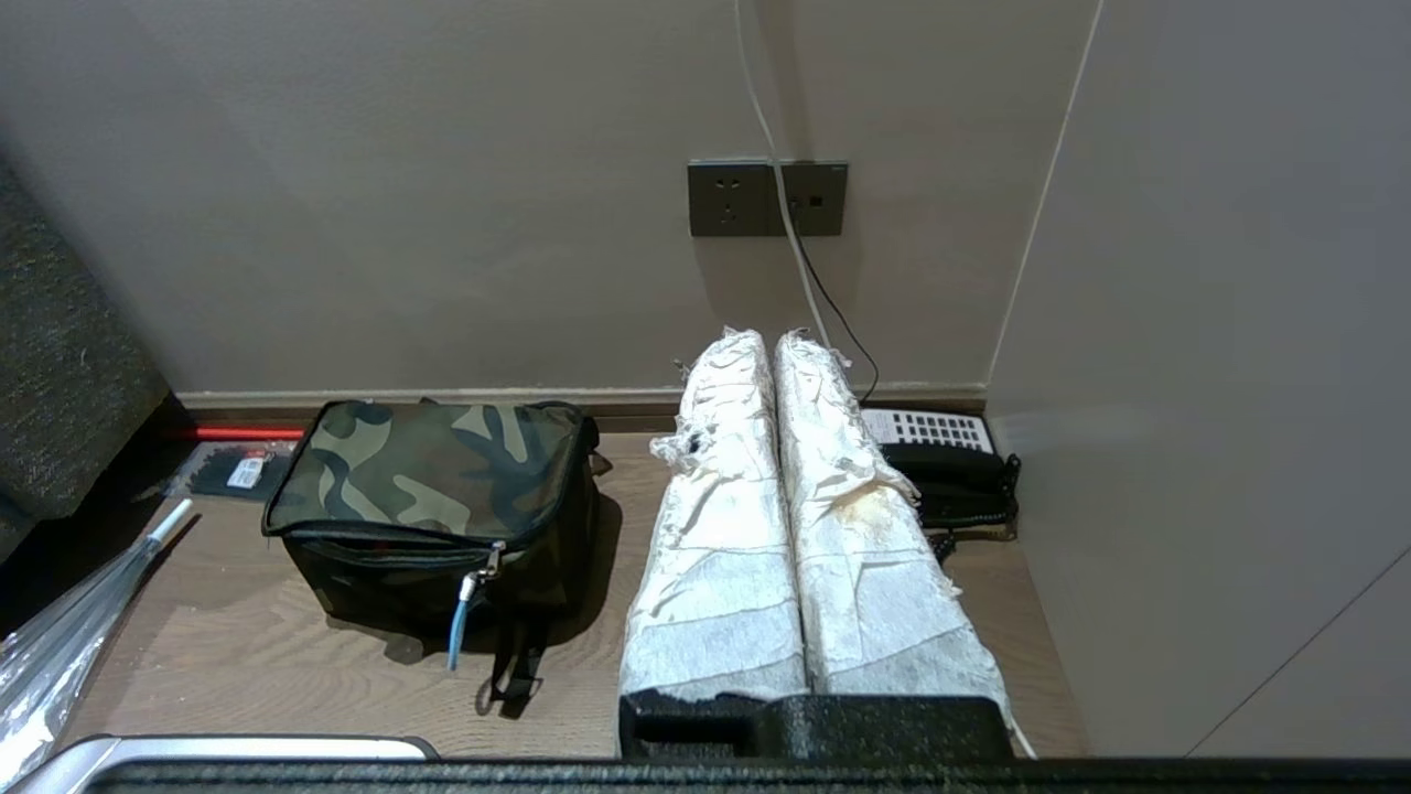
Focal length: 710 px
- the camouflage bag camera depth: 77.1 cm
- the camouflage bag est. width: 35.5 cm
